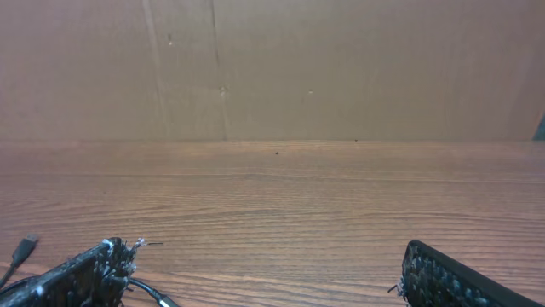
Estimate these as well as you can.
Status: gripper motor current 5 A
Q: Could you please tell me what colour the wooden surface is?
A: Brown.
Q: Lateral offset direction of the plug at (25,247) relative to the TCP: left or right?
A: left
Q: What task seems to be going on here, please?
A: It isn't certain, but the gripper may be about to handle the cables lying on the wooden surface.
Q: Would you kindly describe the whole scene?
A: The view shows a brown wood-grain surface with a plain tan panel behind it. Two dark, worn-looking gripper fingers reach in from the lower corners, and dark cables with connectors lie near the left one. The middle of the surface is mostly empty.
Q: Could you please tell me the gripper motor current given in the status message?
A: The gripper motor current is 5 A.
